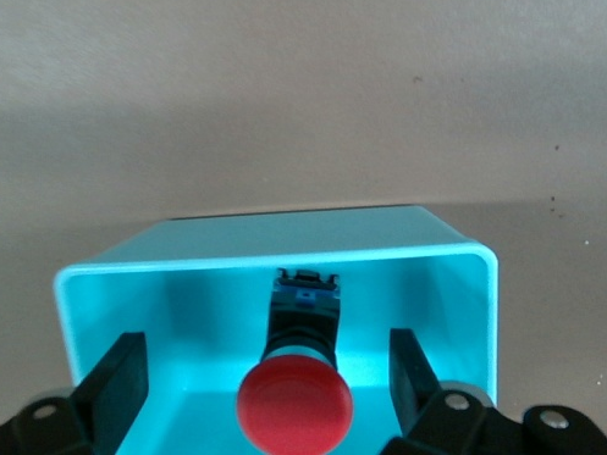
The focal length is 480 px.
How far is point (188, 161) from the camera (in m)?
0.219
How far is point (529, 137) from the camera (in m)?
0.208
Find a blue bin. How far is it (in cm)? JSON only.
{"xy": [188, 283], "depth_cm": 23.1}
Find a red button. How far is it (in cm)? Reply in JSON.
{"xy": [293, 403], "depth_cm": 15.1}
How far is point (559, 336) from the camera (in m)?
0.226
